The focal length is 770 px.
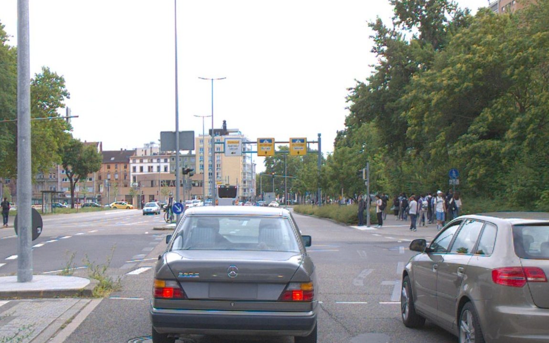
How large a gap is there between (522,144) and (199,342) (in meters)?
37.8

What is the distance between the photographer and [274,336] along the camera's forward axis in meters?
6.68

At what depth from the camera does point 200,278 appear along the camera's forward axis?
670 centimetres

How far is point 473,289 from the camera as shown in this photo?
731 centimetres

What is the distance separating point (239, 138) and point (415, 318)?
6847 centimetres

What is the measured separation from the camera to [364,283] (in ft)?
47.0

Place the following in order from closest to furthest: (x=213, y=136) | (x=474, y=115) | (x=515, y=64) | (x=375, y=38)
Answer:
1. (x=515, y=64)
2. (x=474, y=115)
3. (x=375, y=38)
4. (x=213, y=136)

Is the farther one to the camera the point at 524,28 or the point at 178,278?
the point at 524,28

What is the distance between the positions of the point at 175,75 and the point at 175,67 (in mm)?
361

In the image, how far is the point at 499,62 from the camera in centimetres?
4715

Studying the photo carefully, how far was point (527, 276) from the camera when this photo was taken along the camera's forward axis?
6368 mm

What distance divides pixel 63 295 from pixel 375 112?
5688 centimetres

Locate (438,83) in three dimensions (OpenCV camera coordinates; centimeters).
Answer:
(966, -494, 4650)

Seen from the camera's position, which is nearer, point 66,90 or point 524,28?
point 524,28

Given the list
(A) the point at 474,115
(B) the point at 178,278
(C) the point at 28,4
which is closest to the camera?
(B) the point at 178,278

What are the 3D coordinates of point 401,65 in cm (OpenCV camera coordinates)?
(1035, -820, 6401)

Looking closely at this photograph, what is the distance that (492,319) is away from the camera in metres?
6.80

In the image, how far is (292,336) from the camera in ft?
22.2

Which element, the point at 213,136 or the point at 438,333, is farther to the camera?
the point at 213,136

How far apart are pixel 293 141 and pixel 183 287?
71.5 metres

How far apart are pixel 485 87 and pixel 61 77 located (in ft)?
125

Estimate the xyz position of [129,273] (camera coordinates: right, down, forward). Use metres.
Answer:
(-3.00, 2.02, 15.82)

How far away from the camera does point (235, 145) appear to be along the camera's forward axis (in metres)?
77.5
